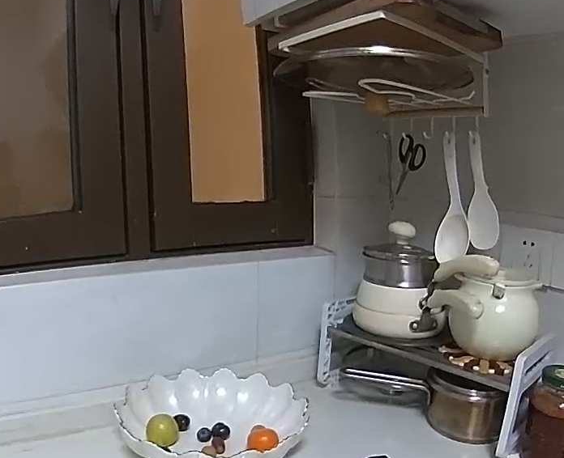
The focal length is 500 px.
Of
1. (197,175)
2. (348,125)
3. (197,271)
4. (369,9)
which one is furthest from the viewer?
(348,125)

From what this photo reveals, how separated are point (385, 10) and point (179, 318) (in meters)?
0.579

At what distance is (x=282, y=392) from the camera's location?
0.764 meters

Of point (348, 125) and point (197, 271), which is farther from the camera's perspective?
point (348, 125)

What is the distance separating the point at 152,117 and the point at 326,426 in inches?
23.41

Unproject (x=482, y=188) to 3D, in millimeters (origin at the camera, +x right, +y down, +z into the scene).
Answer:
(336, -77, 782)

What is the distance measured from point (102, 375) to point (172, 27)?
0.623 metres

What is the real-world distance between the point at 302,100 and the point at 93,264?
21.23 inches

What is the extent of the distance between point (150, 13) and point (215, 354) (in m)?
0.620

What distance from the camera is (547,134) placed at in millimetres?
768

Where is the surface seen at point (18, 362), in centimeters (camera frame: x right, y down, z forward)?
(-39.1, 19.5, 65.0)

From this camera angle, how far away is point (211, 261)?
0.852 metres

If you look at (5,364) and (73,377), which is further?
(73,377)

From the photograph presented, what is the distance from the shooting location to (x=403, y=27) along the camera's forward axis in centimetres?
64.2

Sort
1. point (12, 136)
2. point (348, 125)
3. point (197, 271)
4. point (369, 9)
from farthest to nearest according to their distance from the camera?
point (348, 125), point (197, 271), point (12, 136), point (369, 9)

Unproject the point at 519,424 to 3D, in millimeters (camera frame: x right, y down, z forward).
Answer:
(382, 269, 664)

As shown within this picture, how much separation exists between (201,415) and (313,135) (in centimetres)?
59.6

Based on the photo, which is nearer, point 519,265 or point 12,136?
point 12,136

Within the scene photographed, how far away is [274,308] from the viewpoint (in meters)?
0.924

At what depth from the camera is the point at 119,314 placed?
0.745 m

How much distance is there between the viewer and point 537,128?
0.782m

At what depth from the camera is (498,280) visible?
71.9 cm

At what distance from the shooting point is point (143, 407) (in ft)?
2.350
